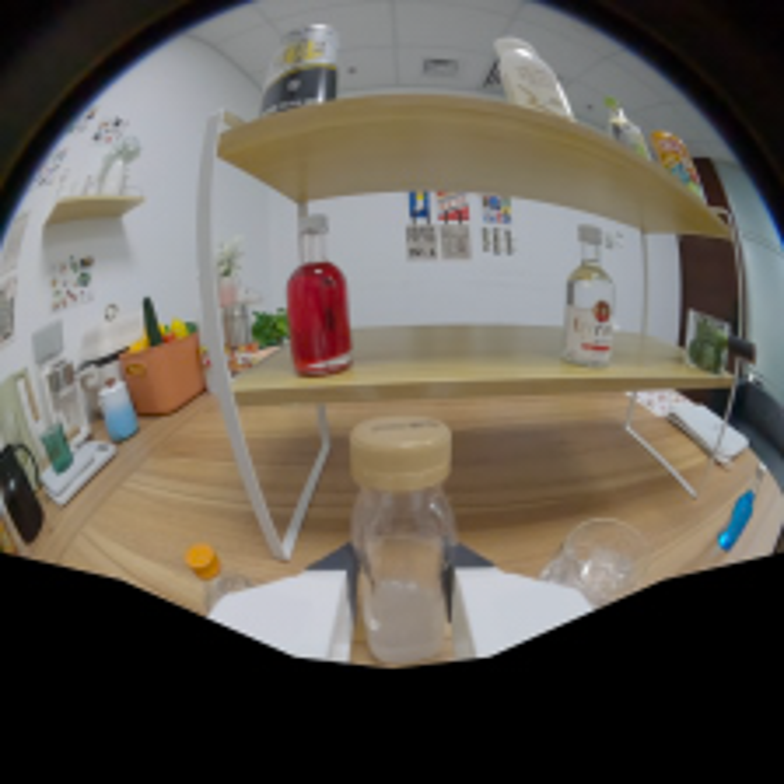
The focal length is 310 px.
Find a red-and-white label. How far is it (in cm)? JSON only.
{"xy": [593, 316], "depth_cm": 16.2}
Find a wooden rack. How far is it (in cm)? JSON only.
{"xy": [456, 358], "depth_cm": 20.4}
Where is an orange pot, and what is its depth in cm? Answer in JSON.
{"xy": [162, 372], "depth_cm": 49.6}
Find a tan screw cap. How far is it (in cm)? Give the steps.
Location: (400, 453)
Edge pixels: (351, 455), (449, 455)
Span in the image = 449 - 351 = 98 px
Actual span: about 2.9 cm
Distance from the camera = focal length * actual span / span in the image = 310 * 2.9 / 98 = 9.2 cm
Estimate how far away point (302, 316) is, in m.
0.168
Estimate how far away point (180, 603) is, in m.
0.158
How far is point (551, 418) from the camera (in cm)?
45.5
